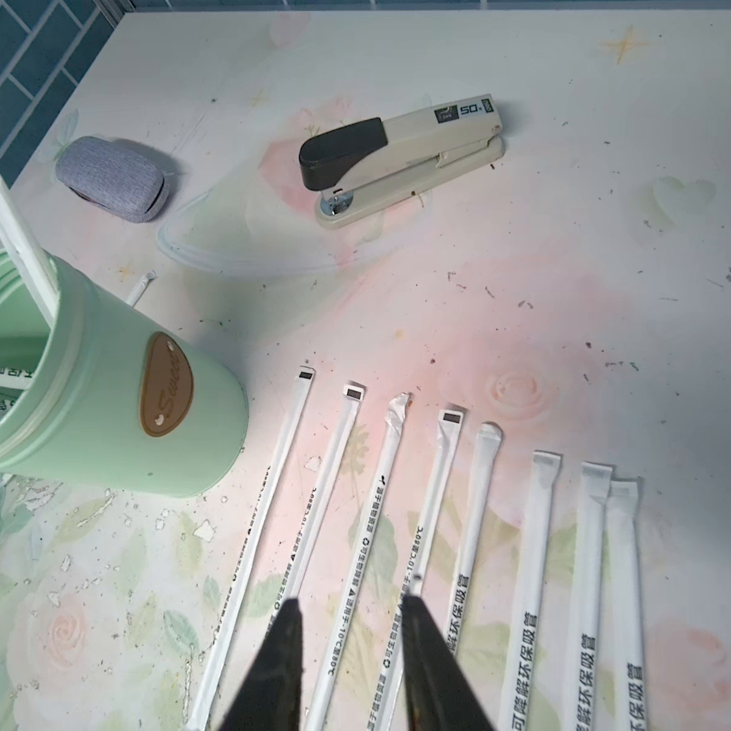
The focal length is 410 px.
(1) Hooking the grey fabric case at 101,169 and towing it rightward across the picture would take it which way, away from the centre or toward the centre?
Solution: toward the centre
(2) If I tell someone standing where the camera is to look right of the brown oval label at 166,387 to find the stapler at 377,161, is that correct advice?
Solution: yes
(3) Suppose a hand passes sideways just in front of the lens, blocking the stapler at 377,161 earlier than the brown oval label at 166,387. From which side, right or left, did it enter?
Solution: right
